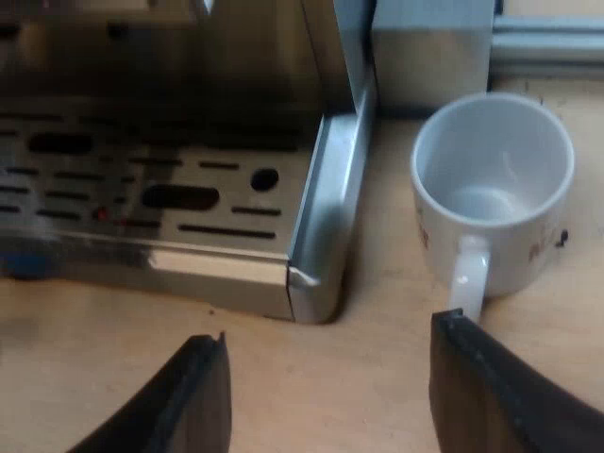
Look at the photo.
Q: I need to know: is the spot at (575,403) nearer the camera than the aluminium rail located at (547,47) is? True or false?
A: True
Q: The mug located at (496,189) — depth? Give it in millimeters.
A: 381 mm or so.
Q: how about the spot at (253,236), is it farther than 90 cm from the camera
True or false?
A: False
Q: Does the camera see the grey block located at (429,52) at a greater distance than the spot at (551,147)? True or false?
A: True
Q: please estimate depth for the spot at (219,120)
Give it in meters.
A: The depth is 0.408 m.
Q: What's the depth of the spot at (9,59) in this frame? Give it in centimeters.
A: Maybe 41.0 cm.
